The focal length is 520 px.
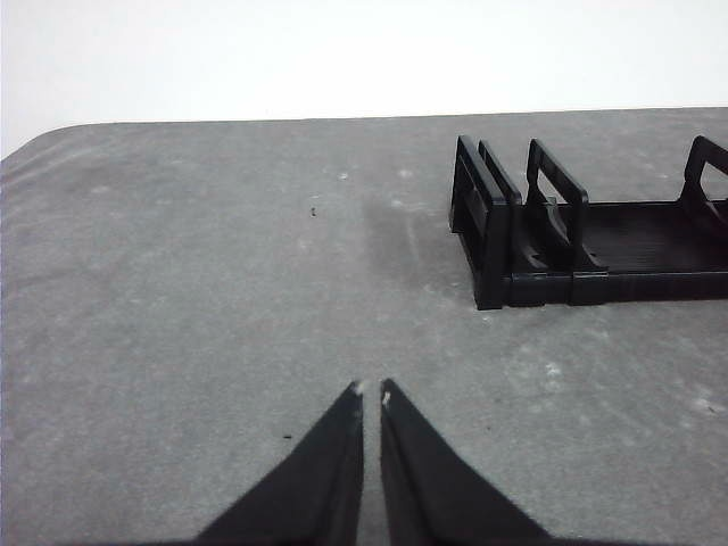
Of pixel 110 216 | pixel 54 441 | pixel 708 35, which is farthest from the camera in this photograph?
pixel 708 35

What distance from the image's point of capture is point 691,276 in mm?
342

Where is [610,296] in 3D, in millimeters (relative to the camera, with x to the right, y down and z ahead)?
(157, 15, 343)

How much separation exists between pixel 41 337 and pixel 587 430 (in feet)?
1.06

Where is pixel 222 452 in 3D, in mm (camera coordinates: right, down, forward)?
(-73, 86, 250)

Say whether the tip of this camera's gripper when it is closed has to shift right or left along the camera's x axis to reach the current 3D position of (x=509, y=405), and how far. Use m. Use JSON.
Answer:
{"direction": "right", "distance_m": 0.071}

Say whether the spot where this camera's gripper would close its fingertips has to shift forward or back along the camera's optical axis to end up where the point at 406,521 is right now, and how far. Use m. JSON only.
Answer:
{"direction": "back", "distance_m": 0.036}

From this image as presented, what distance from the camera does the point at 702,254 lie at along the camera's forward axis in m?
0.39

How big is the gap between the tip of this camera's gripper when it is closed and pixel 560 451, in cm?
16.3

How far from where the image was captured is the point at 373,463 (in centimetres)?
24.3

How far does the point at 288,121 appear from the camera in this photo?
70.1 centimetres

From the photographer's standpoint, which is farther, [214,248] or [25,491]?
[214,248]

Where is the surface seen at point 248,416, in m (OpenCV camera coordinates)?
(-0.064, 0.074, 0.268)

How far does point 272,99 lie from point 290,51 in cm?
6.6

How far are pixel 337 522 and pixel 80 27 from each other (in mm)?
740

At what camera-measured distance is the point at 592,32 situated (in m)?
0.67

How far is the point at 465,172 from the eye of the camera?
0.38m

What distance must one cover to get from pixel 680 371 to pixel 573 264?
0.294 ft

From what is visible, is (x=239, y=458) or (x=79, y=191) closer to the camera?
(x=239, y=458)

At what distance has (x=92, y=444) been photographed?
25.5 cm

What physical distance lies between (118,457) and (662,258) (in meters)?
0.37

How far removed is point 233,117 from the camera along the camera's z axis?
0.70m

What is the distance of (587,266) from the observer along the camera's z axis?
33.9cm

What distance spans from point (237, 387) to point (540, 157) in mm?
265

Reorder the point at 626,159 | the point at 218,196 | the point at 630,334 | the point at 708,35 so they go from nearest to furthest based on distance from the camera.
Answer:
the point at 630,334 < the point at 218,196 < the point at 626,159 < the point at 708,35

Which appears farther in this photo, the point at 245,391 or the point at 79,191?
the point at 79,191

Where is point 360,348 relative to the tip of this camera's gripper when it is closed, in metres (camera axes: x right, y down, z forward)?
(-0.009, 0.016, 0.188)
